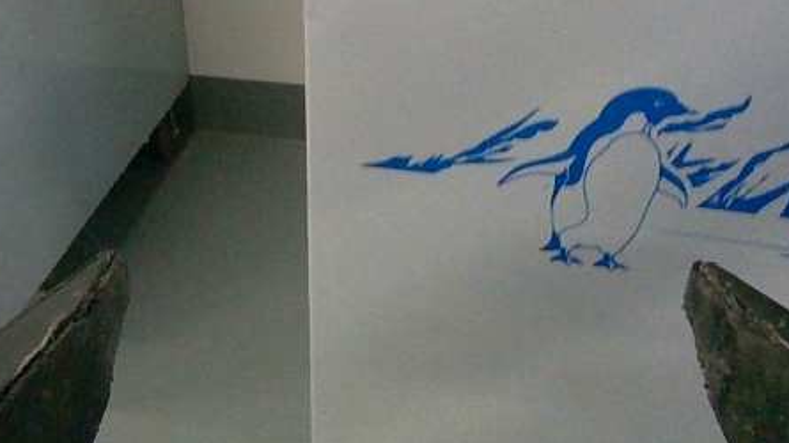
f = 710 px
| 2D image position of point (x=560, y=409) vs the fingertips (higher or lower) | lower |
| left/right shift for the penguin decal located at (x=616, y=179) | right: 14.9 cm |
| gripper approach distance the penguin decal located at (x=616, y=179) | 25.7 cm |
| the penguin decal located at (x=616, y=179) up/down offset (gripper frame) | down: 15.4 cm |
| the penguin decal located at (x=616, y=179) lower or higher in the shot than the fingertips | higher |
